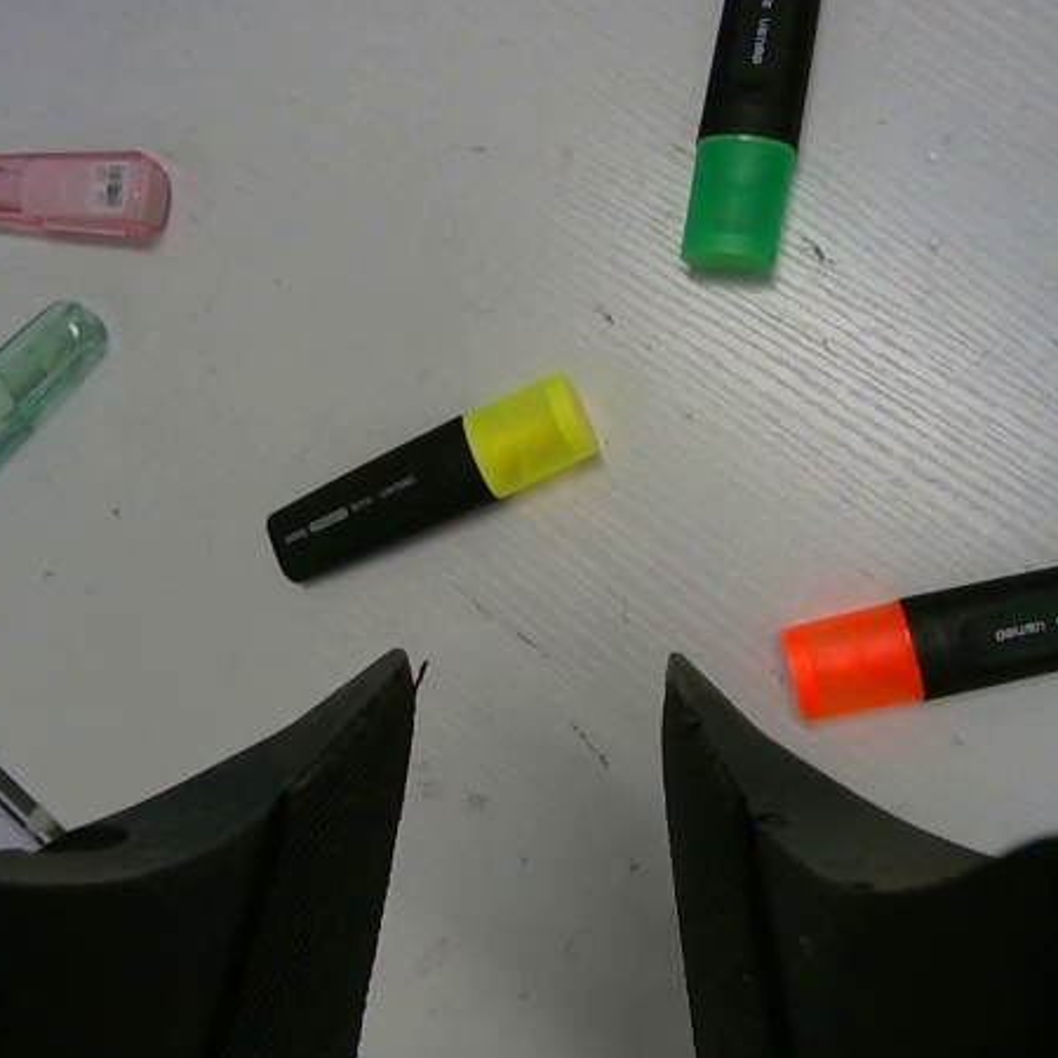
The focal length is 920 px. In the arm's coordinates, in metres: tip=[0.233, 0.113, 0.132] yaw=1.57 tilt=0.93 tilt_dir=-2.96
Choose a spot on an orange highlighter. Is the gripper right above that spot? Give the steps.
Orange highlighter: pixel (1026, 626)
Where the gripper would land: (651, 637)
Error right in the picture ≈ 0.098 m
Error up in the picture ≈ 0.005 m
Picture right, in the arm's axes = (cos(yaw), sin(yaw)) = (cos(1.57), sin(1.57)) = (0.001, 1.000)
Picture up, in the arm's axes = (-sin(yaw), cos(yaw)) = (-1.000, 0.001)
Move = error right × picture right + error up × picture up = 0.098 × (0.001, 1.000) + 0.005 × (-1.000, 0.001) = (-0.005, 0.098) m
Target = tip + move = (0.233, 0.113) + (-0.005, 0.098) = (0.228, 0.211) m
Distance to move = √((-0.005)² + 0.098²) = 0.098 m
Lined up (within 0.02 m)? 0.098 ≥ 0.02, so no
